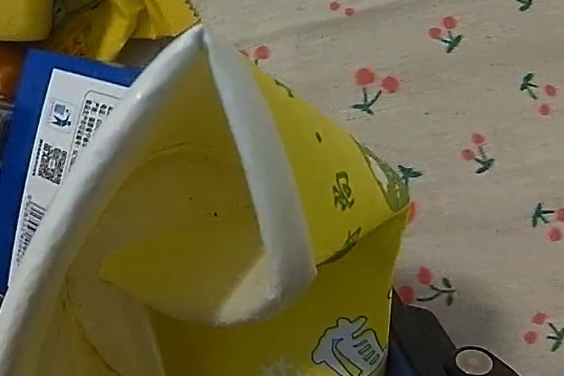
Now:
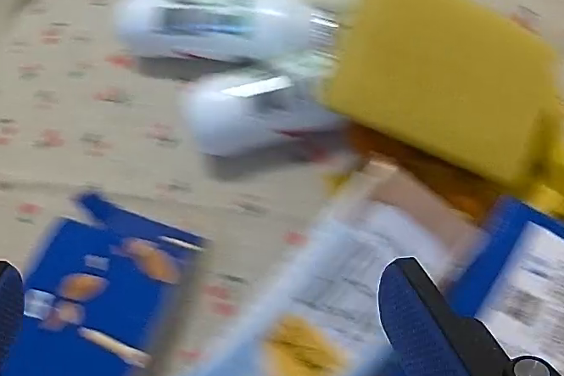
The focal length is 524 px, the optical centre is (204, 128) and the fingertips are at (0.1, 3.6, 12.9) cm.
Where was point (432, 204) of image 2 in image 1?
out of view
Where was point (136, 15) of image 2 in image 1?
out of view
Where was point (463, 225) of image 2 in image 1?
out of view
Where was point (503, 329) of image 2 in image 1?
[40, 194]
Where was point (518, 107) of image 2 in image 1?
out of view
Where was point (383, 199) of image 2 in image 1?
out of view
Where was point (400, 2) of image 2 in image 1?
out of view
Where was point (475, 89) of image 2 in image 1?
out of view
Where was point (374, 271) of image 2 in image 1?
out of view
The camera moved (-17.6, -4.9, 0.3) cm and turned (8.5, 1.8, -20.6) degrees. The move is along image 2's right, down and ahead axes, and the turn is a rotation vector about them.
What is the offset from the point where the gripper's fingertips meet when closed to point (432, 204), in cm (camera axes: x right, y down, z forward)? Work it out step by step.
Match in image 1: out of view, so can't triangulate
Estimated depth ~ 17.1 cm
Right of the camera ~ 8.0 cm
Down from the camera ~ 2.7 cm
Offset = (right, down, depth) - fingertips = (8.0, 2.7, 17.1) - (0.1, 3.6, 12.9) = (7.9, -0.9, 4.2) cm
Would closing now pinch that exact spot? no
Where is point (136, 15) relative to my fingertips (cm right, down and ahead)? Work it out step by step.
Match in image 1: out of view, so can't triangulate
Estimated depth ~ 27.6 cm
Right of the camera = (x - centre x) * depth / focal length = (136 - 204) * 27.6 / 524 = -3.6 cm
Down from the camera = (y - centre y) * depth / focal length = (15 - 128) * 27.6 / 524 = -6.0 cm
Offset = (right, down, depth) - fingertips = (-3.6, -6.0, 27.6) - (0.1, 3.6, 12.9) = (-3.7, -9.6, 14.7) cm
Would closing now pinch that exact spot? no
